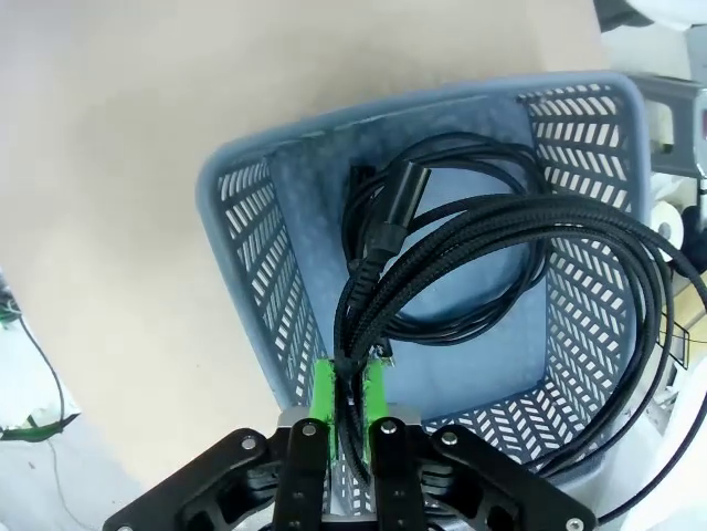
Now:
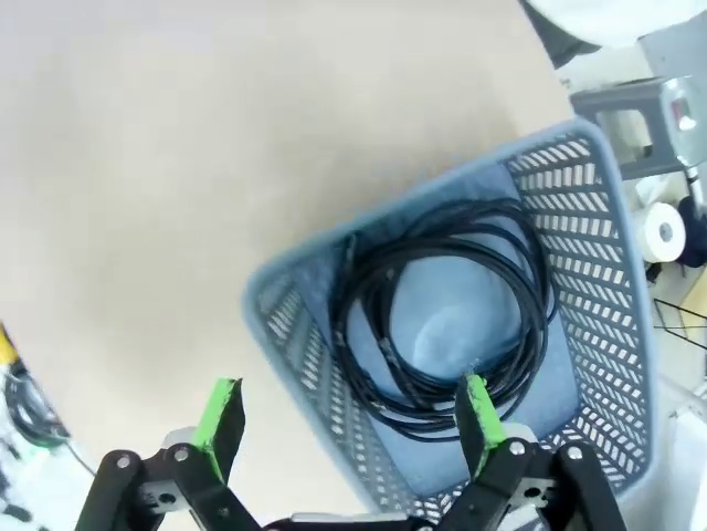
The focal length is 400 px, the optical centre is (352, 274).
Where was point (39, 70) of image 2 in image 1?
out of view
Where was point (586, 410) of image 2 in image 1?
[549, 385]
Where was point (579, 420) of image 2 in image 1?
[540, 394]
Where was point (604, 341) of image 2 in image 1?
[587, 318]
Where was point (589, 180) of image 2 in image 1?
[612, 143]
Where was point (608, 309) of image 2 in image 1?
[599, 285]
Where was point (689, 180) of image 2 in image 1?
[700, 191]
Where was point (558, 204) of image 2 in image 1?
[573, 160]
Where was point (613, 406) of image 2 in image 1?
[579, 390]
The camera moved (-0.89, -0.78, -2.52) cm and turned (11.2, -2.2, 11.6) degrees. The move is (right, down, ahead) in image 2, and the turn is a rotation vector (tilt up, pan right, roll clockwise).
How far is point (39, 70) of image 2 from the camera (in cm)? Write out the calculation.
Same point in image 1: out of view, so can't triangulate
Depth: about 25.7 cm
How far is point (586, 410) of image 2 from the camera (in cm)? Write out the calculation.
Same point in image 1: (549, 385)
Lens distortion: too large to triangulate
Depth: about 34.5 cm
